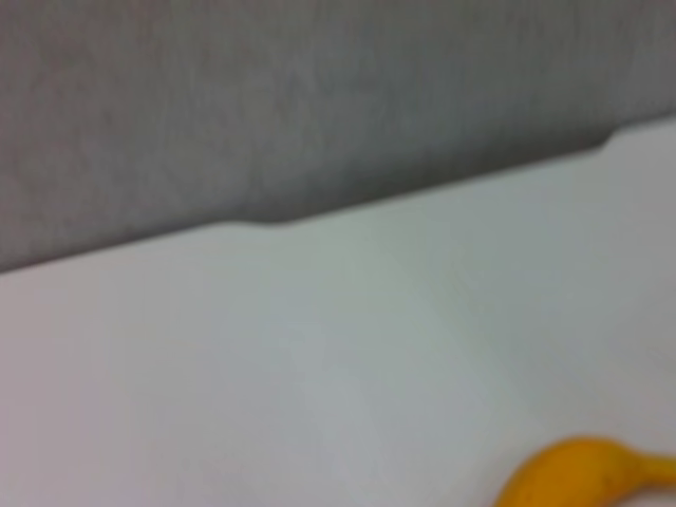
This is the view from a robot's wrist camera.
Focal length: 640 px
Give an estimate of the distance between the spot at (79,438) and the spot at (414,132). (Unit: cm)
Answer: 37.3 centimeters
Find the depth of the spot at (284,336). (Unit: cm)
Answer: 44.0 centimeters
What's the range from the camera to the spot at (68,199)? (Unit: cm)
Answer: 50.0 centimeters
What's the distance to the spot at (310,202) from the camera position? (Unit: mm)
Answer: 585 millimeters
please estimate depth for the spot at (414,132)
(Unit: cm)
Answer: 58.5 centimeters
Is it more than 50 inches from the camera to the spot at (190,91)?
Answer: no
